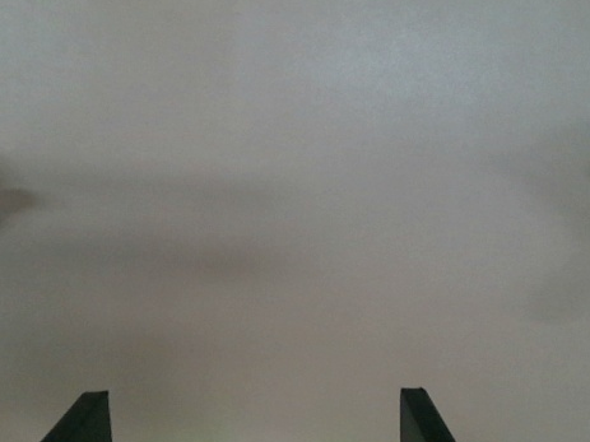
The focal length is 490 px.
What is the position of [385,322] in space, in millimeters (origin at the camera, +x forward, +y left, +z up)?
(681, -124, -140)

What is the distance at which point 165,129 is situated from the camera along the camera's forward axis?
634 millimetres

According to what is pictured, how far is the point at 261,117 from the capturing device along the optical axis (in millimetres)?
627

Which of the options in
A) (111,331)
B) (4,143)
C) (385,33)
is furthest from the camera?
(111,331)

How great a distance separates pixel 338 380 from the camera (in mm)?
701

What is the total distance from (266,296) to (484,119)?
365 millimetres

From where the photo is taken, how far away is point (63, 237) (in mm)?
669

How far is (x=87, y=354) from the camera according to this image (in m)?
0.70

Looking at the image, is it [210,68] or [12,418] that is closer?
[210,68]

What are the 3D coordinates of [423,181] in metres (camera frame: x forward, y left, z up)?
(0.638, -0.166, 0.051)

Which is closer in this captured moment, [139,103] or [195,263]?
[139,103]

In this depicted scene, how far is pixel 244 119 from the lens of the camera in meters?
0.63

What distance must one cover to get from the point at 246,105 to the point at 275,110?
0.124 ft

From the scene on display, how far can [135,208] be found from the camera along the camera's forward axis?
2.155 feet

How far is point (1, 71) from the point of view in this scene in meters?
0.62

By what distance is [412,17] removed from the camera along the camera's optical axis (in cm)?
59.6

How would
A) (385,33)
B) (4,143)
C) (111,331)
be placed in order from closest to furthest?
1. (385,33)
2. (4,143)
3. (111,331)

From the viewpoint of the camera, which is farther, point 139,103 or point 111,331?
point 111,331

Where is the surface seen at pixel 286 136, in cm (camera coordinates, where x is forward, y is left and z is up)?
(63.1, 1.2, 10.8)

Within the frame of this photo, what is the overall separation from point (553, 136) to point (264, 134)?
0.36m

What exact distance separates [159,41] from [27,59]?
0.17 m

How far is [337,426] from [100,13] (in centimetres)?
64.4

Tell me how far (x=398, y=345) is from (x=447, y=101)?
334 mm
